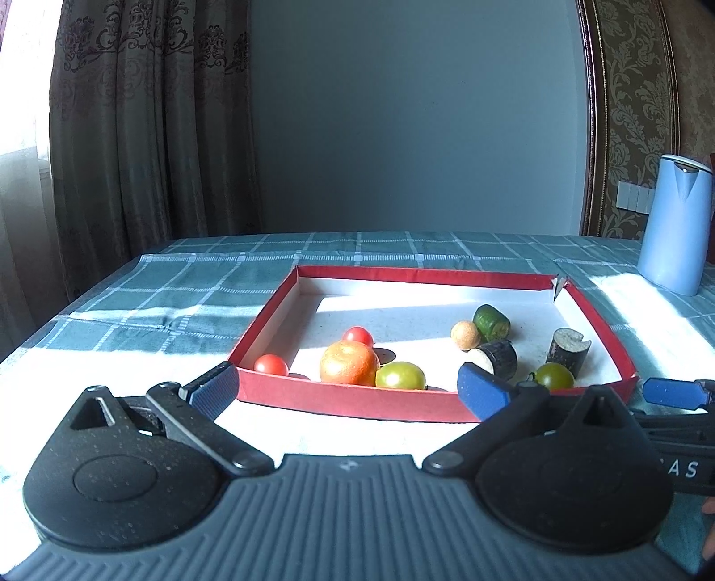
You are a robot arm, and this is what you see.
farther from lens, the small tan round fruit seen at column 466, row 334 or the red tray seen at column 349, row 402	the small tan round fruit
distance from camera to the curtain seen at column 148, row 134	69.2 cm
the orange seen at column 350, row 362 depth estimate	22.4 cm
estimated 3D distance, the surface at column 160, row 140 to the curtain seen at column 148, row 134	10.2 cm
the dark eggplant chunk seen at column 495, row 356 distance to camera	22.0 cm
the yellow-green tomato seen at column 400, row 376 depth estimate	21.0 cm
